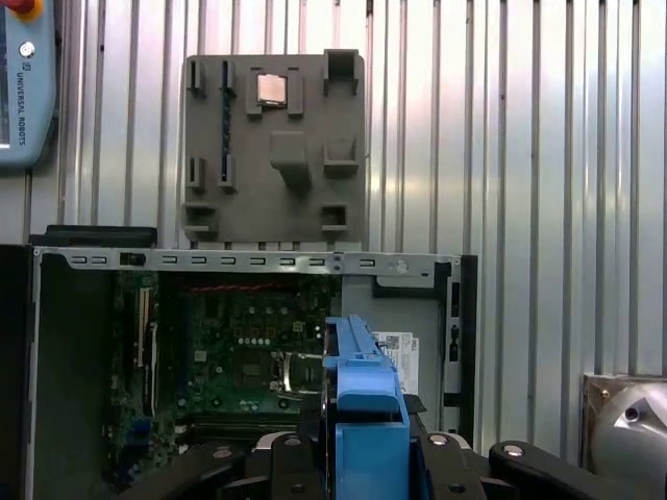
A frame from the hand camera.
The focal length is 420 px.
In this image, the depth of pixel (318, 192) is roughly 47.8 cm.
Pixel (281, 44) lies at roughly 49.1 cm from the camera.
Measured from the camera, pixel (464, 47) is 49.3 cm away.
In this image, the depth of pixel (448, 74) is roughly 49.1 cm.
